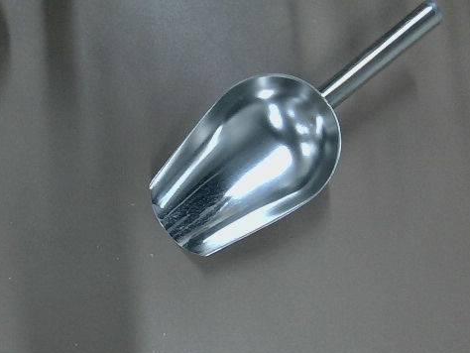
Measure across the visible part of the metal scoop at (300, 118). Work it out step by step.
Real size ≈ 8.1 cm
Opposite edges: (258, 76), (339, 157)
Apparent size = √((339 − 258)² + (157 − 76)²) = 115 px
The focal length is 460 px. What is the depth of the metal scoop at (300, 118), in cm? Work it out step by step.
Distance = focal length × real size / apparent size = 460 × 8.1 / 115 = 32.4 cm
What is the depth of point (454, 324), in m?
0.357
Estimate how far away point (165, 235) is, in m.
0.365
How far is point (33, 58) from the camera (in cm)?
37.0
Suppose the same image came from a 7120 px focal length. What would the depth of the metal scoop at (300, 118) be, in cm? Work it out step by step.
Distance = focal length × real size / apparent size = 7120 × 8.1 / 115 = 501.5 cm
